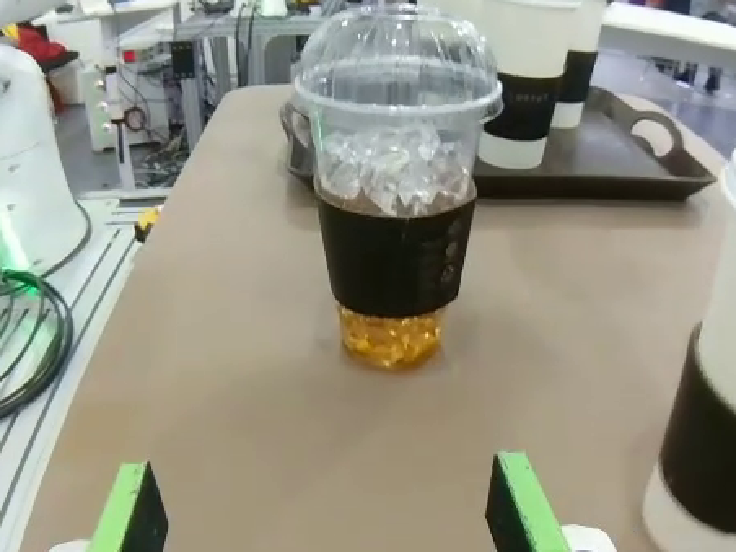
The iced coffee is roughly 7.4 centimeters across.
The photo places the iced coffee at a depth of 24.9 centimeters.
